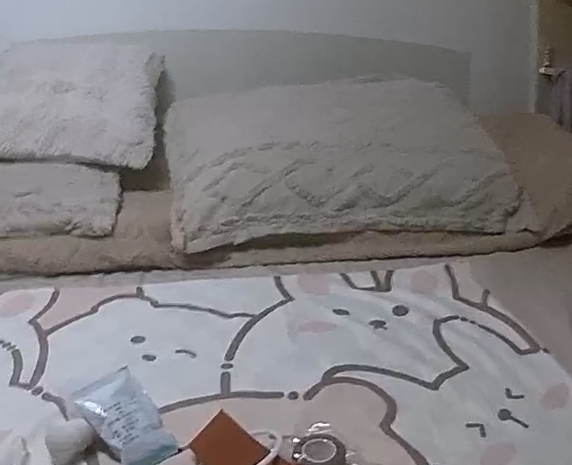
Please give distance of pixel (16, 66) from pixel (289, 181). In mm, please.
633 millimetres
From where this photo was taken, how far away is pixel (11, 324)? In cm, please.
63.4 centimetres
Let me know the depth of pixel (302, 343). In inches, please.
24.7 inches
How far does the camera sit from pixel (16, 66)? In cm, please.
98.4 centimetres
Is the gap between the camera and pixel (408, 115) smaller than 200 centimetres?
yes
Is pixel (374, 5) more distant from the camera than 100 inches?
no
